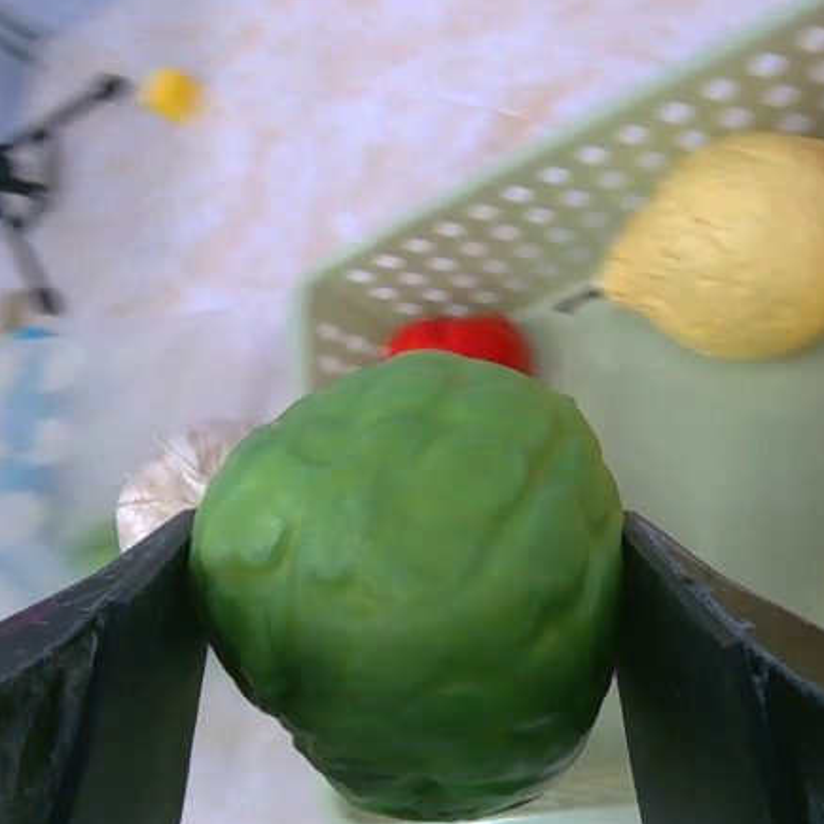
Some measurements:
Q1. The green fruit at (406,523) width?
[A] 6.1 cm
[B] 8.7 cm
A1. [A]

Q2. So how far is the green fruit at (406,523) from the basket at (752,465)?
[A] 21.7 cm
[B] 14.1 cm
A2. [A]

